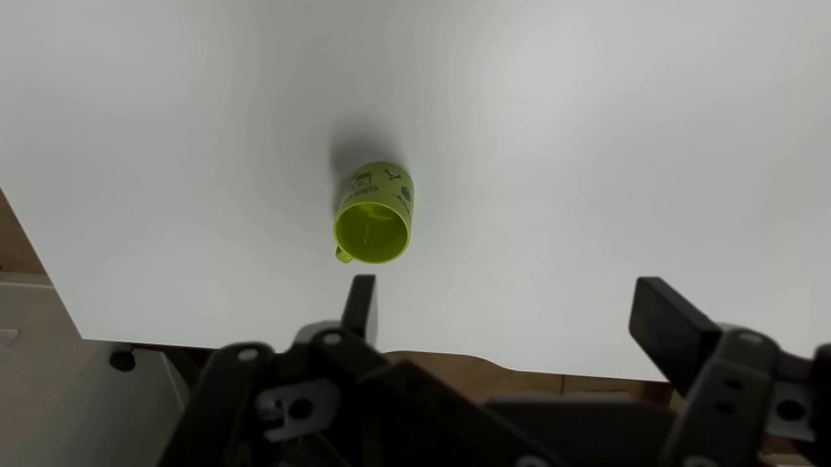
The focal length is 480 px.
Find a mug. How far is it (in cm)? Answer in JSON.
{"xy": [373, 219], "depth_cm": 58.9}
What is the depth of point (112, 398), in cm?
171.8
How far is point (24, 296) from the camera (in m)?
1.885
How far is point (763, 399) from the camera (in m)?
0.088
